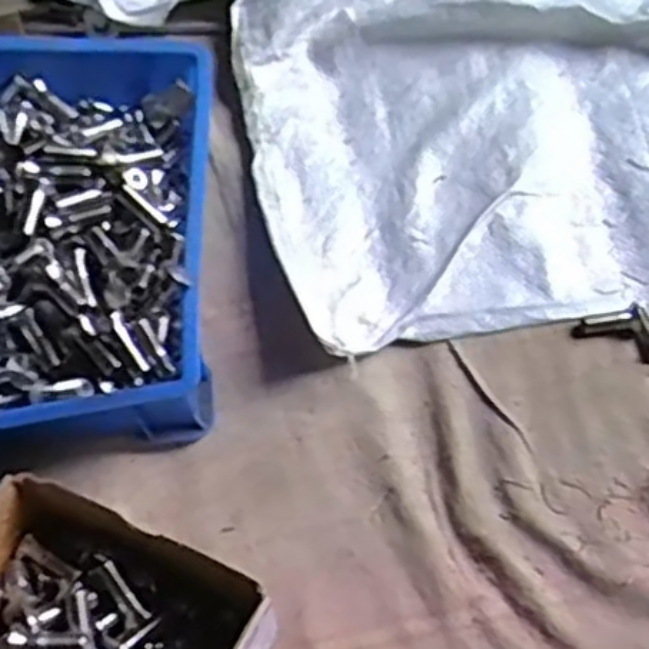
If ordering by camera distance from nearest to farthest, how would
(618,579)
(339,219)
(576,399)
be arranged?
1. (618,579)
2. (576,399)
3. (339,219)

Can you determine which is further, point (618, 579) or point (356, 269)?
point (356, 269)

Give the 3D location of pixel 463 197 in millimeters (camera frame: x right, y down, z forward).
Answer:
(93, -84, 623)

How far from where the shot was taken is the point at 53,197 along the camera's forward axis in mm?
536

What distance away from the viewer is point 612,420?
548 mm

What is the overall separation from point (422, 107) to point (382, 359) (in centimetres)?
19.8

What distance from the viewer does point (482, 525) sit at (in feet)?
1.710

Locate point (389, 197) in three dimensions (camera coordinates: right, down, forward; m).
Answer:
(0.044, -0.084, 0.631)

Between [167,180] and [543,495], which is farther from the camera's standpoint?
[167,180]

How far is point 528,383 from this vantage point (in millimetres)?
558

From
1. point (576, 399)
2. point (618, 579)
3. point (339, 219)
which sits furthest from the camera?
point (339, 219)

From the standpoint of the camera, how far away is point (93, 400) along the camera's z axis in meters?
0.500

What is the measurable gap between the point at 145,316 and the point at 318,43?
0.281m

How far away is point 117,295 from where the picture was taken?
1.727ft

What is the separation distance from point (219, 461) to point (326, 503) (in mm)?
68

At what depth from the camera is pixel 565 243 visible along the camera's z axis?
0.603 meters

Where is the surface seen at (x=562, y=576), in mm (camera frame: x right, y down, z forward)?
(131, 138, 500)

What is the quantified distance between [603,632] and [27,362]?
0.345 metres

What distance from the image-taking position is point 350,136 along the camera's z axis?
66.2cm

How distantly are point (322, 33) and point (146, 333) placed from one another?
30.3cm

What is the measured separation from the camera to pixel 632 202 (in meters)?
0.622

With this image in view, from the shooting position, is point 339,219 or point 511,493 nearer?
point 511,493

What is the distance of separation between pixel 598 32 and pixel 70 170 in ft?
1.250
